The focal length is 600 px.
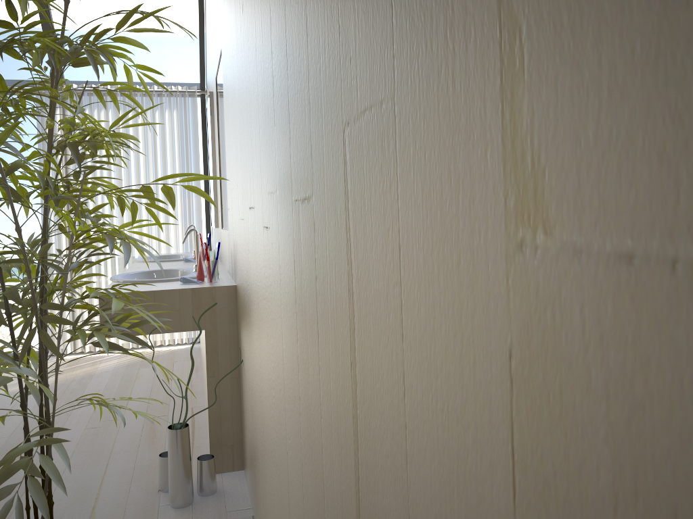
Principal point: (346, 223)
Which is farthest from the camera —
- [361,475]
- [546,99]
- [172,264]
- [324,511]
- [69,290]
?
[172,264]

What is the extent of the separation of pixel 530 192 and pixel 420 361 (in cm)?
21

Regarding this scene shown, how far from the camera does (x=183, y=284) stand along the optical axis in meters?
2.55

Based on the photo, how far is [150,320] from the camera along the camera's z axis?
1.04 meters

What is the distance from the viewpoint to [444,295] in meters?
0.43

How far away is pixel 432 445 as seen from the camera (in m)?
0.47

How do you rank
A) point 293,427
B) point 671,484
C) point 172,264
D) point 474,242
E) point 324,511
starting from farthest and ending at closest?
point 172,264
point 293,427
point 324,511
point 474,242
point 671,484

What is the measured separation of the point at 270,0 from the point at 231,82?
114cm

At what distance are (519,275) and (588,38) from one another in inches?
5.1

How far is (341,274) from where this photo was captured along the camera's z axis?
2.39 feet

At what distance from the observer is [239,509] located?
217 centimetres

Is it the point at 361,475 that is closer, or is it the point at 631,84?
the point at 631,84

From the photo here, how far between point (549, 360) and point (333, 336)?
0.50m

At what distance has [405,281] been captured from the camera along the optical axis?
51cm

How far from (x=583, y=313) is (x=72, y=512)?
7.96 ft

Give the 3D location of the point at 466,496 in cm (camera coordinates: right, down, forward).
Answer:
(8, 19, 41)

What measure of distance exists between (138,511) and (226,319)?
2.50 ft

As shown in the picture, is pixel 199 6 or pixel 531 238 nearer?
pixel 531 238

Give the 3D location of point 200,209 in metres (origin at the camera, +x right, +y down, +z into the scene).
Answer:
(-1.18, -0.11, 4.83)

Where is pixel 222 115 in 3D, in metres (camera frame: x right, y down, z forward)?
(-0.63, -0.54, 3.02)

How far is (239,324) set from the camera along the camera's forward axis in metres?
2.38

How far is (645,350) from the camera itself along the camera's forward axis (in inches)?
9.6

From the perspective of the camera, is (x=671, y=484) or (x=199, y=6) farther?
(x=199, y=6)
